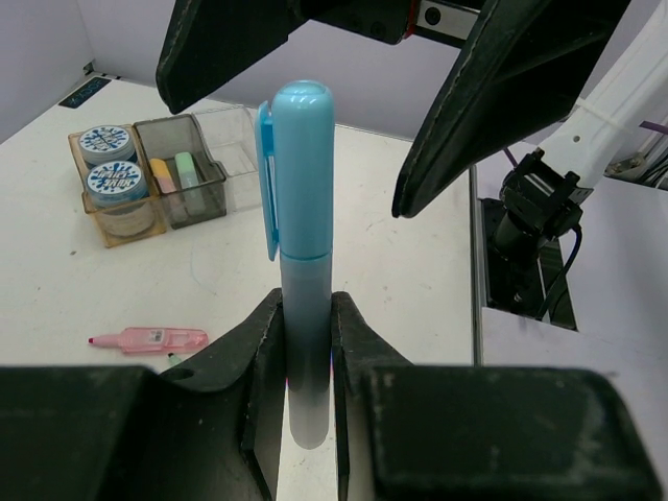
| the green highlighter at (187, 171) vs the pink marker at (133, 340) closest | the pink marker |
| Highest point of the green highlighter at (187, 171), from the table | 6.3 centimeters |
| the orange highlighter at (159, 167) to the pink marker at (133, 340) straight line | 26.7 centimeters |
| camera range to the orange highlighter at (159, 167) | 57.2 centimeters |
